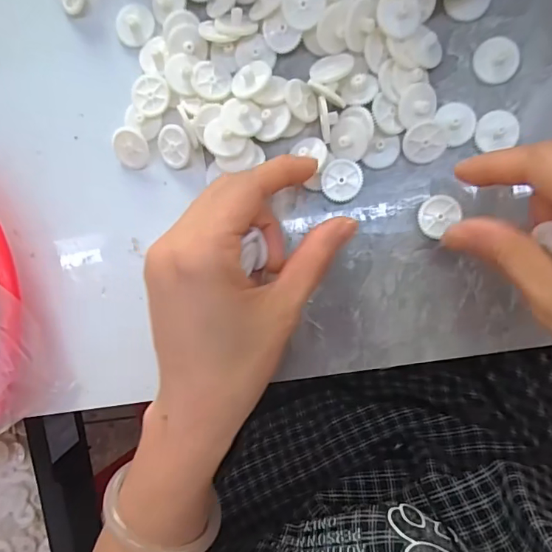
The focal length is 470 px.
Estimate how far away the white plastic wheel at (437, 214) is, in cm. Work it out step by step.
Opposite edges: (421, 231), (455, 199)
True size ≈ 2.5 cm
Apparent size = √((455 − 421)² + (231 − 199)²) = 47 px
Depth = focal length × true size / apparent size = 470 × 2.5 / 47 = 25.0 cm
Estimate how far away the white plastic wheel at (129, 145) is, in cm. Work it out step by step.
Opposite edges: (131, 126), (131, 169)
True size ≈ 2.4 cm
Apparent size = 169 − 126 = 43 px
Depth = focal length × true size / apparent size = 470 × 2.4 / 43 = 26.2 cm
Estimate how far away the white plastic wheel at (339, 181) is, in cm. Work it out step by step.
Opposite edges: (341, 158), (341, 203)
True size ≈ 2.4 cm
Apparent size = 203 − 158 = 45 px
Depth = focal length × true size / apparent size = 470 × 2.4 / 45 = 25.1 cm
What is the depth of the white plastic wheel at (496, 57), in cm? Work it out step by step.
Opposite edges: (497, 35), (497, 85)
True size ≈ 2.5 cm
Apparent size = 85 − 35 = 50 px
Depth = focal length × true size / apparent size = 470 × 2.5 / 50 = 23.5 cm
